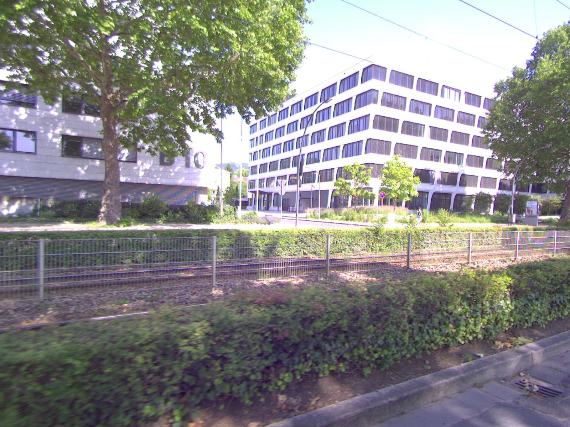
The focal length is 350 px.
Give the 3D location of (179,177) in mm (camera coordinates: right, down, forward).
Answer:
(-9392, -3128, 31824)

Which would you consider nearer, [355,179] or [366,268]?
[366,268]

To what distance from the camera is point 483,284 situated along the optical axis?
3.83m

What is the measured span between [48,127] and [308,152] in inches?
1830

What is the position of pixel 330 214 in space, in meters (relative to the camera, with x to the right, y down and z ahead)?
(5.46, 0.15, 41.81)

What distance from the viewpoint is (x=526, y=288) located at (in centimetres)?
430

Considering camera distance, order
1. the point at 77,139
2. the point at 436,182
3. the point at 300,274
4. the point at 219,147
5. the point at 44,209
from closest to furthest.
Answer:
the point at 300,274 < the point at 44,209 < the point at 219,147 < the point at 77,139 < the point at 436,182

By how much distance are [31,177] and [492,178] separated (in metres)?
71.2

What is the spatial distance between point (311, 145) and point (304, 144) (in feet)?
8.82

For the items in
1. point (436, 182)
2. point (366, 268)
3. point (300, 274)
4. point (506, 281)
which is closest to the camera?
point (506, 281)

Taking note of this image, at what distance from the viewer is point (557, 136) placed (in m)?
38.1

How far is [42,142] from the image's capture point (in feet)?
89.3

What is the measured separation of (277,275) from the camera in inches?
282

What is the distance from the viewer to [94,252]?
833cm

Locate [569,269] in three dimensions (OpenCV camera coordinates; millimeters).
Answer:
(4091, 771, 4879)

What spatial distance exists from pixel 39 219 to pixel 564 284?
23602mm

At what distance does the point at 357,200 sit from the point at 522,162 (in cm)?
2247

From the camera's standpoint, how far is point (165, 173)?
31.2 metres

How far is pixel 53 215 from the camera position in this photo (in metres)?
20.9

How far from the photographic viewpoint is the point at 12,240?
25.0 feet

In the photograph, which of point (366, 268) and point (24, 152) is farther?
point (24, 152)

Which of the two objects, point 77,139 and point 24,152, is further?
point 77,139

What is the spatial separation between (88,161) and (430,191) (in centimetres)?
5038
